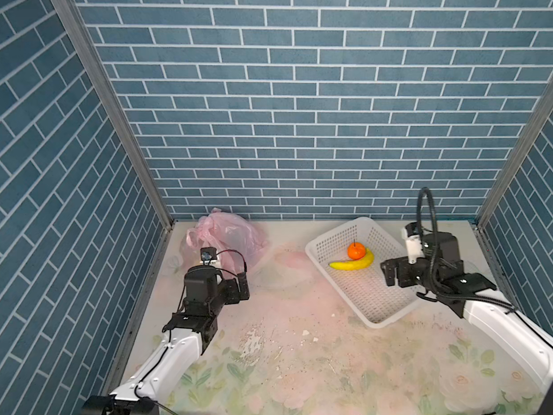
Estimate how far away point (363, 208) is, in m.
1.25
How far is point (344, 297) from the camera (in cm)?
91.4
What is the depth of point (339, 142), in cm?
102.1
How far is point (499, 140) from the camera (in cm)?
103.0
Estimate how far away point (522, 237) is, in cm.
104.8
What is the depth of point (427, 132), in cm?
100.5
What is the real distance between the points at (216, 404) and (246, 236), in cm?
48.7
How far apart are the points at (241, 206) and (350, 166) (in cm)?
43.1
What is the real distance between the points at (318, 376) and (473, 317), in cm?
45.2
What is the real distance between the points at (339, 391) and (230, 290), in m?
0.38
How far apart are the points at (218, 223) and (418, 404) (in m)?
0.77
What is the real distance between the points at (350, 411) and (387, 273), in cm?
35.7
